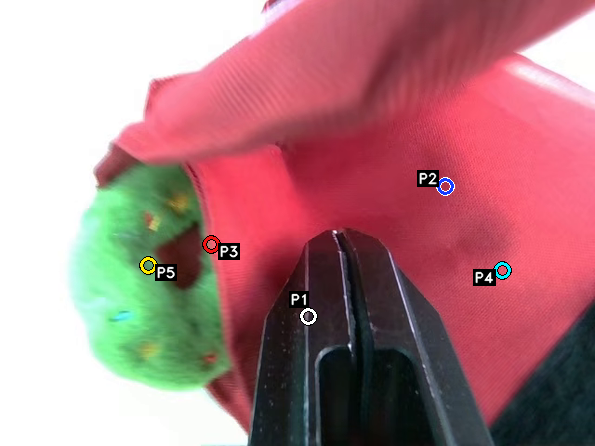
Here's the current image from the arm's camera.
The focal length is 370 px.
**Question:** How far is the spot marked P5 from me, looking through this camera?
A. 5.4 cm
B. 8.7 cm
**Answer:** B.

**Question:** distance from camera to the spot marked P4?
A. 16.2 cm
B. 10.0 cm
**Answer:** B.

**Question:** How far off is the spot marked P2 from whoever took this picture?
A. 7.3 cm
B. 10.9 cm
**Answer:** B.

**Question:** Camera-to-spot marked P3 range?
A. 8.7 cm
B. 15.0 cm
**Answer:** A.

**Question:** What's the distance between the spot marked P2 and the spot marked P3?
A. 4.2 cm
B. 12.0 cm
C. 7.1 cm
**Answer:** C.

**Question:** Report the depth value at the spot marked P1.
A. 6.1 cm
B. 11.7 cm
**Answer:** A.

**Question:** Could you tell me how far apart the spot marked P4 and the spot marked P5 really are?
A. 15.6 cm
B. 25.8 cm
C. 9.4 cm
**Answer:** C.

